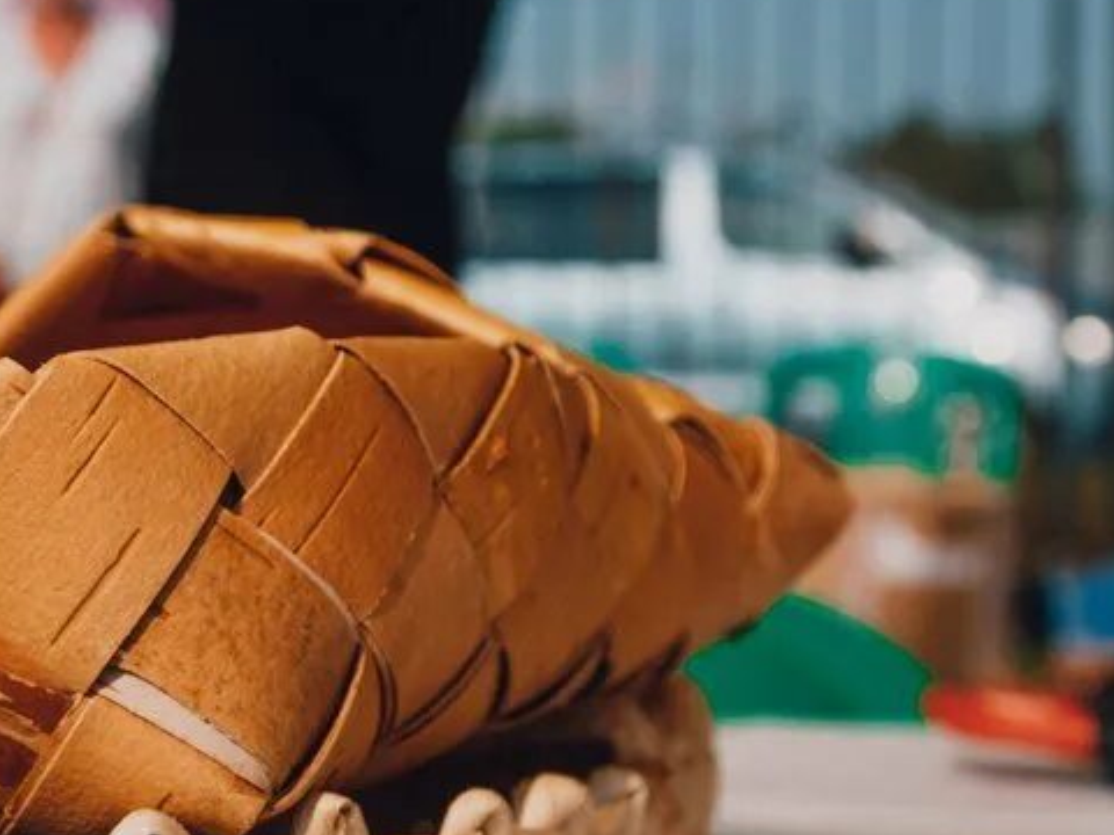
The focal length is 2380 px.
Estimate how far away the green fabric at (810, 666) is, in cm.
177.6
